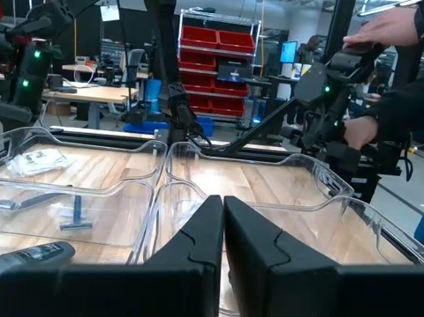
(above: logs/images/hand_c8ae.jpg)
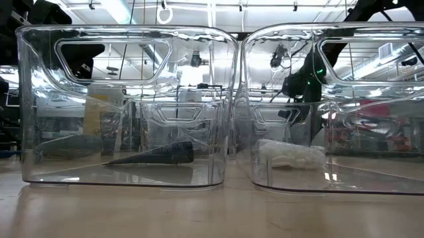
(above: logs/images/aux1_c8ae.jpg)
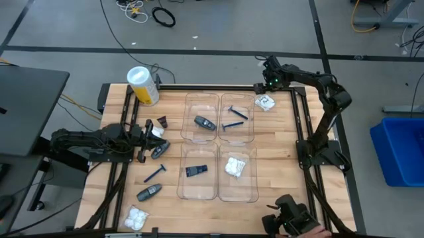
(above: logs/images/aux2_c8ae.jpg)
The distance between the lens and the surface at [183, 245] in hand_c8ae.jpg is 0.07 meters.
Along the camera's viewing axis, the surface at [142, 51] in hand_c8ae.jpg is 3.26 meters out.
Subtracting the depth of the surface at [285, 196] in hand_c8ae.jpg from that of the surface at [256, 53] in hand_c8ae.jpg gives 3.31 meters.
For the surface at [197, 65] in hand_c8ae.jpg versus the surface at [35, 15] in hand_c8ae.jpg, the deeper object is the surface at [197, 65] in hand_c8ae.jpg.
